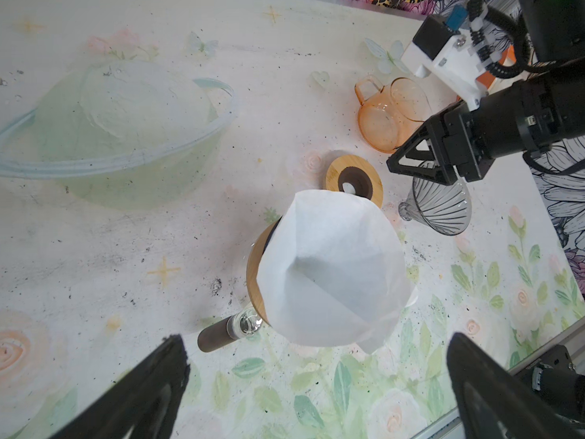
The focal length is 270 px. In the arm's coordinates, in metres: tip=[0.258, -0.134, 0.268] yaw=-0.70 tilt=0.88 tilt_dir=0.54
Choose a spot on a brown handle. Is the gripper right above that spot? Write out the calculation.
Brown handle: at (213, 337)
Spot straight below the gripper: (251, 325)
Offset right in the image ≈ -0.029 m
Offset up in the image ≈ -0.011 m
Image right, in the arm's axes = (cos(yaw), sin(yaw)) = (cos(-0.70), sin(-0.70)) = (0.765, -0.644)
Image up, in the arm's axes = (-sin(yaw), cos(yaw)) = (0.644, 0.765)
Move = offset right * image right + offset up * image up = -0.029 * (0.765, -0.644) + (-0.011) * (0.644, 0.765) = (-0.029, 0.010) m
Goal = tip + move = (0.258, -0.134) + (-0.029, 0.010) = (0.229, -0.124) m
Distance to move = sqrt((-0.029)^2 + 0.010^2) = 0.031 m
Lined up (within 0.02 m)? 0.031 >= 0.02, so no
